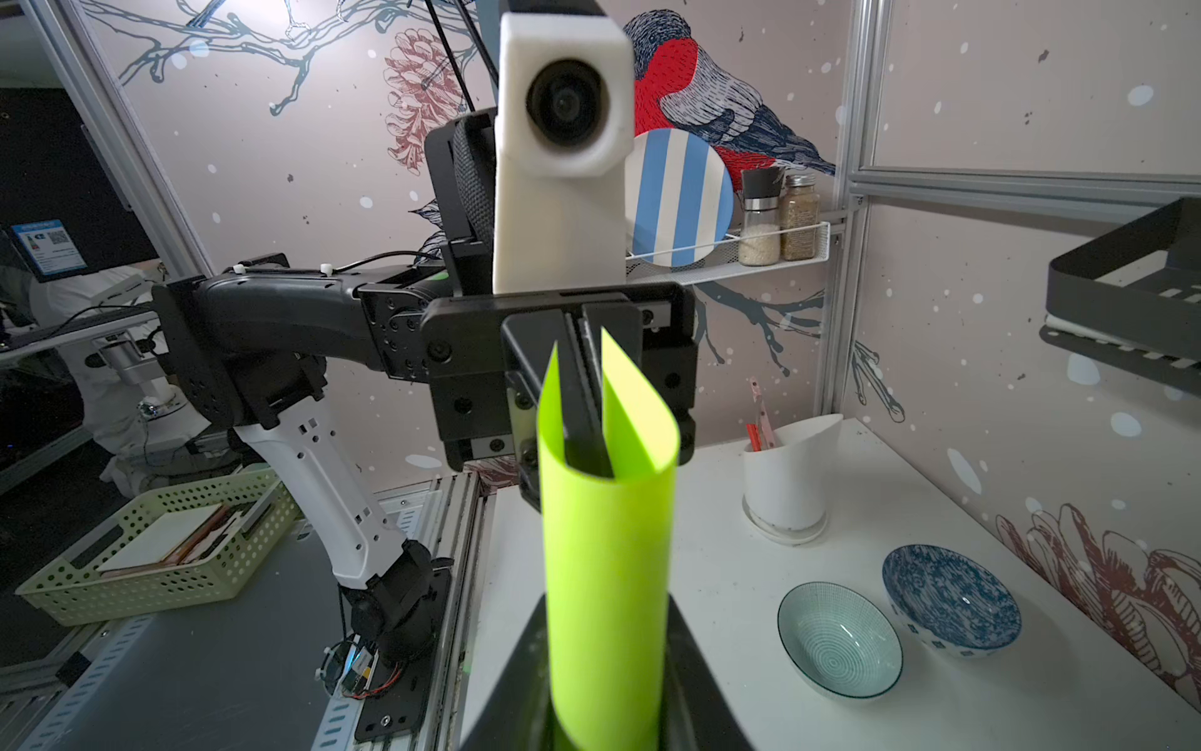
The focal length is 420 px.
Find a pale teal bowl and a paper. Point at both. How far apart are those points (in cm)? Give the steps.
Pale teal bowl: pixel (840, 639), depth ~ 45.5 cm
Paper: pixel (172, 527), depth ~ 75.5 cm
Gap across the image ~ 102.9 cm
Depth gap = 75.5 - 45.5 = 30.0 cm
Straight-line distance = sqrt(gap across the image**2 + depth gap**2) = sqrt(102.9**2 + 30.0**2) = 107.2 cm
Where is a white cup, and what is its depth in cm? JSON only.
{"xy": [785, 473], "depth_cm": 54.4}
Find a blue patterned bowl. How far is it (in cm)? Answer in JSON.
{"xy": [952, 603], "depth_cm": 48.3}
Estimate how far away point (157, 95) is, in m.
0.539
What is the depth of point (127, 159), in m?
0.539
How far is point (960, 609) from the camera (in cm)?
47.7
